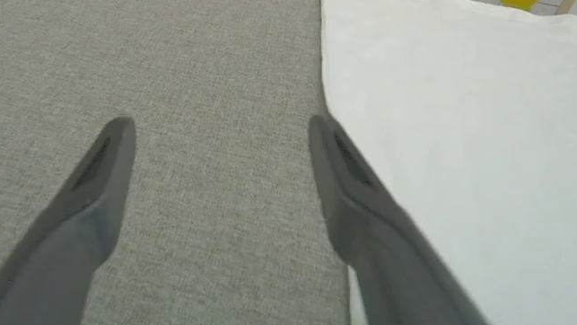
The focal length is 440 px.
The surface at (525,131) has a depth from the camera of 10.3in.
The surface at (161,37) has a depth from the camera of 10.5in.
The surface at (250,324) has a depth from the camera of 6.4in.
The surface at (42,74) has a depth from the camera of 8.8in.
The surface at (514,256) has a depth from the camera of 8.0in.
